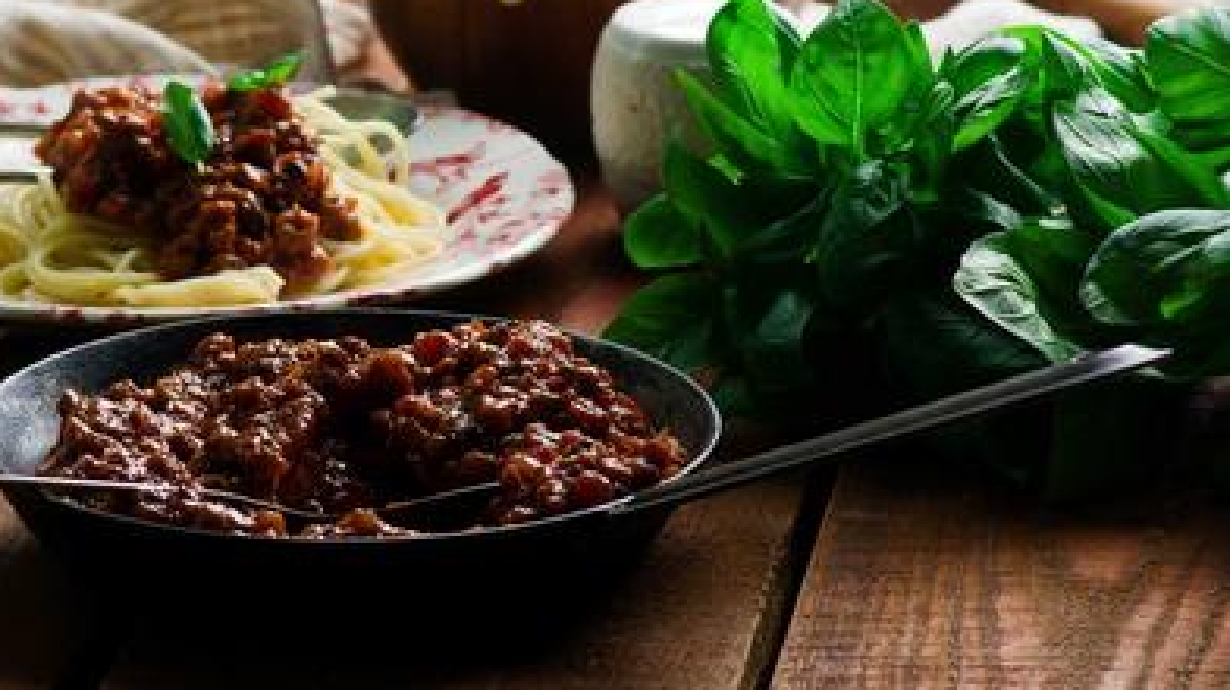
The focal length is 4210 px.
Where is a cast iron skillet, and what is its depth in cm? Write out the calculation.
Location: (425, 553)
Edges: (1, 487), (1159, 355)
Apparent size = sqrt((1159 - 1)^2 + (487 - 355)^2) = 1165 px
Physical size: about 31.6 cm
Depth = focal length * physical size / apparent size = 4210 * 31.6 / 1165 = 114.2 cm
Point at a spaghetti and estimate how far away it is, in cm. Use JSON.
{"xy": [202, 211], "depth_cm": 136.8}
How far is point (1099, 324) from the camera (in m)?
1.229
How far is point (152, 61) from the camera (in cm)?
157.6
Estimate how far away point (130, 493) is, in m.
1.158
